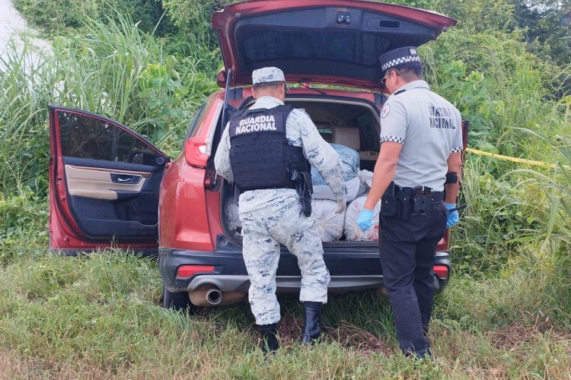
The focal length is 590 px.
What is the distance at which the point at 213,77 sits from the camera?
7.96 meters

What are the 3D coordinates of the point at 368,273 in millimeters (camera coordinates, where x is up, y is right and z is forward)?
(-455, 451, 3182)

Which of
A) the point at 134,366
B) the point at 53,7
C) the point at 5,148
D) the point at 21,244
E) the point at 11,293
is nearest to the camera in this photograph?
the point at 134,366

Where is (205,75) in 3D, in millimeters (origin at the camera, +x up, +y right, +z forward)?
(1489, -1044, 7641)

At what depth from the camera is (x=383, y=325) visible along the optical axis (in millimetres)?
3422

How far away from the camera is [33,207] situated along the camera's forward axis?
5285mm

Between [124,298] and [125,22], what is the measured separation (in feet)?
16.0

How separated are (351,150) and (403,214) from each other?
1102mm

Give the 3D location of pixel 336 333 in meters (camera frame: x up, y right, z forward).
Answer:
(-0.85, 0.30, 3.47)

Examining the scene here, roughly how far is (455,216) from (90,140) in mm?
2524

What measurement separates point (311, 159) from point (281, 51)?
866 mm

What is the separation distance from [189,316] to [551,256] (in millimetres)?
2233

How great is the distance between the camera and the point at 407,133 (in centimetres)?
292

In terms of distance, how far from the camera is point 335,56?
368cm

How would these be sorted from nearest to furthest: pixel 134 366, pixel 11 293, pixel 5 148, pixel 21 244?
pixel 134 366 < pixel 11 293 < pixel 21 244 < pixel 5 148

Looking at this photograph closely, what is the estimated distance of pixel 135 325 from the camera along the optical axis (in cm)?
320

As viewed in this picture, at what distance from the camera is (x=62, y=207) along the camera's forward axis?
4059 mm

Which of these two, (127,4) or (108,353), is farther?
(127,4)

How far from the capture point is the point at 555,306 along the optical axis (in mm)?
3383

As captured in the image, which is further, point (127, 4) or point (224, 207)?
point (127, 4)

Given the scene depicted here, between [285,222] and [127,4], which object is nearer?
[285,222]

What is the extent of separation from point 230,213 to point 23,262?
6.85ft

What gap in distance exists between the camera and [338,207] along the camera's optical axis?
3.29 meters
